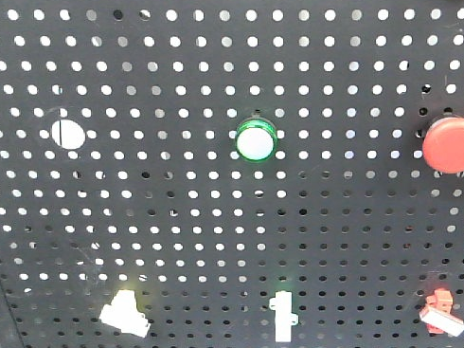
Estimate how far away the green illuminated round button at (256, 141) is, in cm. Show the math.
Real size ≈ 2.6 cm
Edge pixels: (236, 141), (276, 141)
Size in pixels = 276 - 236 = 40 px
Focal length ≈ 470 px
Distance from the camera = focal length · real size / size in pixels = 470 · 2.6 / 40 = 30.6 cm
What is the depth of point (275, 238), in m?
0.351
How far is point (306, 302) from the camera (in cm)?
38.2
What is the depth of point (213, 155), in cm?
32.1
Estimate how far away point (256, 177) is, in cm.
33.0
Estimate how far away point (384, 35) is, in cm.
28.5
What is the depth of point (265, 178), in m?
0.331
